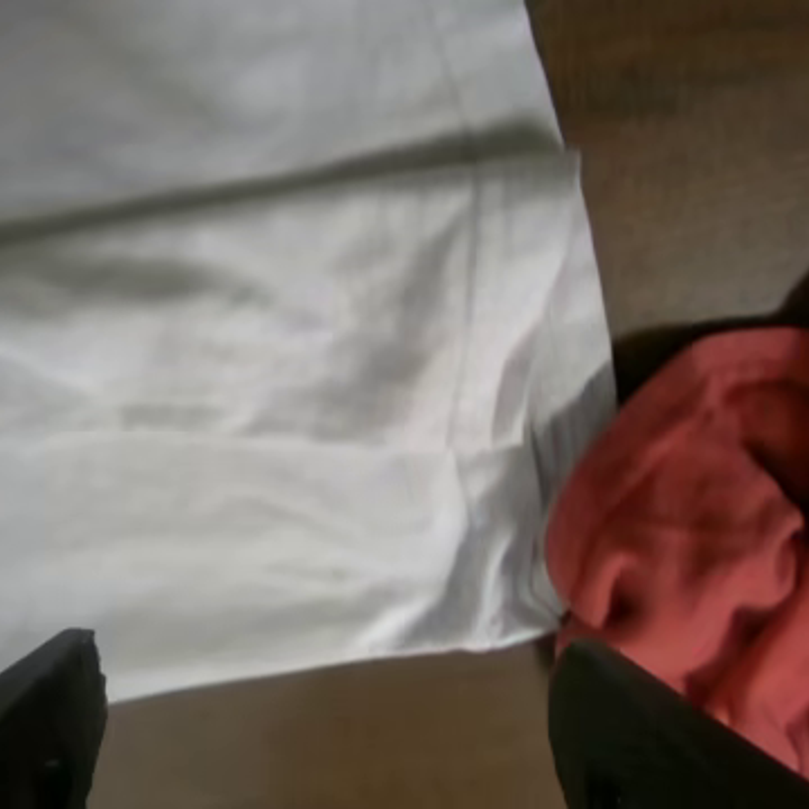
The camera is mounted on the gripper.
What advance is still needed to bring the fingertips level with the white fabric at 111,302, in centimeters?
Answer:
I'd say 11.2 centimeters.
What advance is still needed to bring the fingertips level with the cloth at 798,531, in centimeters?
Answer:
I'd say 7.6 centimeters.
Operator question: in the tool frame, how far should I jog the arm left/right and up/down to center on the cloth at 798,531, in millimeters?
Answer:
Go 115 millimeters right and 31 millimeters down.
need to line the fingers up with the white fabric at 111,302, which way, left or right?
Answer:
left
